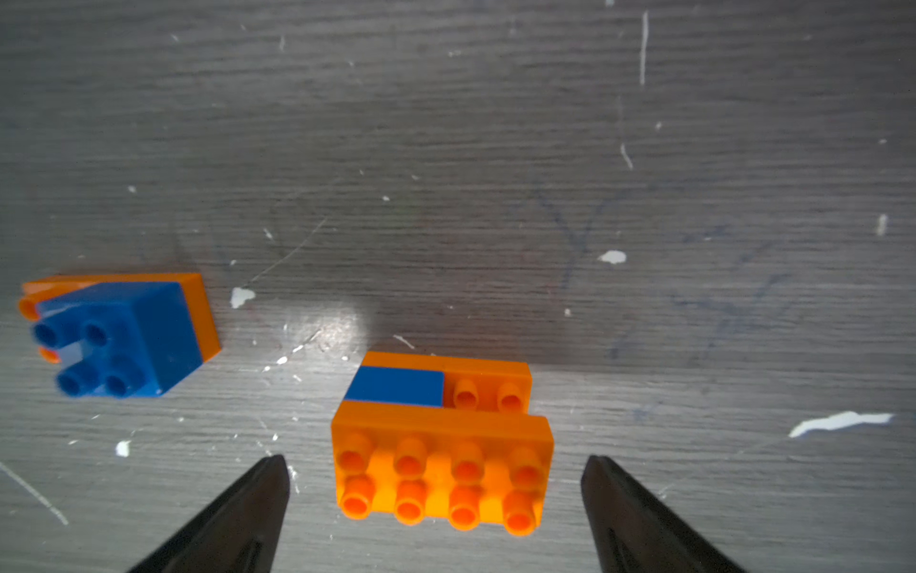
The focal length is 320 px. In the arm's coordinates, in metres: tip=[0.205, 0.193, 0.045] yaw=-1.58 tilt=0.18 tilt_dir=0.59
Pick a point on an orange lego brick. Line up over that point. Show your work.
Orange lego brick: pixel (484, 385)
Spot straight below the gripper: (447, 471)
Gap right in the image ≈ 0.010 m
Gap up in the image ≈ 0.015 m
Image right, in the arm's axes = (cos(yaw), sin(yaw)) = (cos(-1.58), sin(-1.58)) = (-0.009, -1.000)
Image up, in the arm's axes = (-sin(yaw), cos(yaw)) = (1.000, -0.009)
Move = gap right × image right + gap up × image up = 0.010 × (-0.009, -1.000) + 0.015 × (1.000, -0.009) = (0.015, -0.010) m
Goal = tip + move = (0.205, 0.193) + (0.015, -0.010) = (0.220, 0.183) m
Distance to move = √(0.015² + (-0.010)²) = 0.018 m
Lined up to begin with (within 0.02 m)? 0.018 < 0.02, so yes
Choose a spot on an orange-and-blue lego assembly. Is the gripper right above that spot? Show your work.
Orange-and-blue lego assembly: pixel (456, 460)
Spot straight below the gripper: (447, 471)
Gap right in the image ≈ 0.003 m
Gap up in the image ≈ 0.012 m
Image right, in the arm's axes = (cos(yaw), sin(yaw)) = (cos(-1.58), sin(-1.58)) = (-0.009, -1.000)
Image up, in the arm's axes = (-sin(yaw), cos(yaw)) = (1.000, -0.009)
Move = gap right × image right + gap up × image up = 0.003 × (-0.009, -1.000) + 0.012 × (1.000, -0.009) = (0.012, -0.003) m
Goal = tip + move = (0.205, 0.193) + (0.012, -0.003) = (0.217, 0.190) m
Distance to move = √(0.012² + (-0.003)²) = 0.012 m
Lined up (within 0.02 m)? 0.012 < 0.02, so yes
